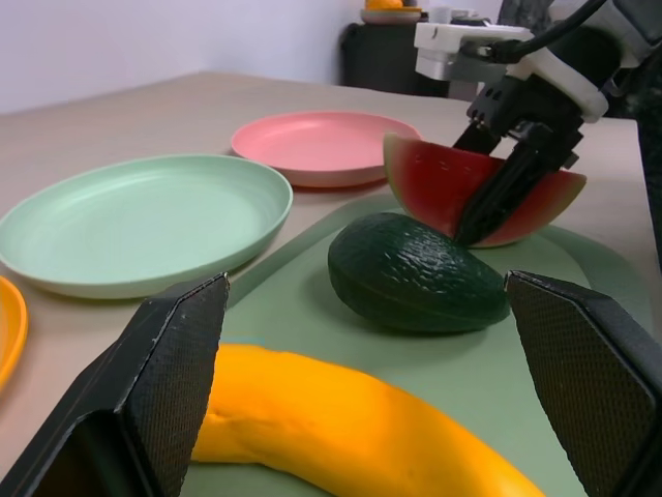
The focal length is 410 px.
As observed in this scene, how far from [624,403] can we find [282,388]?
0.340 ft

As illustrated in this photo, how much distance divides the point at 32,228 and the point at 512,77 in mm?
341

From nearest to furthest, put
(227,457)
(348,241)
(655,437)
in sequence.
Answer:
(655,437), (227,457), (348,241)

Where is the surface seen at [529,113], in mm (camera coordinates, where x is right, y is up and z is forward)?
(112, 78, 230)

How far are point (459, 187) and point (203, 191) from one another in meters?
0.21

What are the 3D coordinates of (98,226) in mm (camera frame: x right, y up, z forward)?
(-177, 18, 304)

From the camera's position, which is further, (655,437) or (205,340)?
(205,340)

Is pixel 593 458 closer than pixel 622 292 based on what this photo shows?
Yes

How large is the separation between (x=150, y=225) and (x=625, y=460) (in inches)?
12.23

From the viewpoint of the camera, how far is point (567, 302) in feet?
0.25

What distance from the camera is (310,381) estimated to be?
0.14m

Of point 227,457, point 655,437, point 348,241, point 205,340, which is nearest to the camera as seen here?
point 655,437

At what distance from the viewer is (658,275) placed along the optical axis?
248mm

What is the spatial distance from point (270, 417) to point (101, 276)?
0.17 metres

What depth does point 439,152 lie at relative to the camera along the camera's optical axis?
250 mm

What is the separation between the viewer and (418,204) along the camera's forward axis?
270 millimetres

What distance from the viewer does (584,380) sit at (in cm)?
6.9

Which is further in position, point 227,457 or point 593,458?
point 227,457

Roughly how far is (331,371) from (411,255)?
0.222ft

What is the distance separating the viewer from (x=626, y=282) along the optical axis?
239mm

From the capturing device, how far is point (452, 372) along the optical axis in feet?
0.60

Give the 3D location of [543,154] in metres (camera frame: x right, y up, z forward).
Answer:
(0.122, 0.055, 0.233)

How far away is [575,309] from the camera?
0.07 m
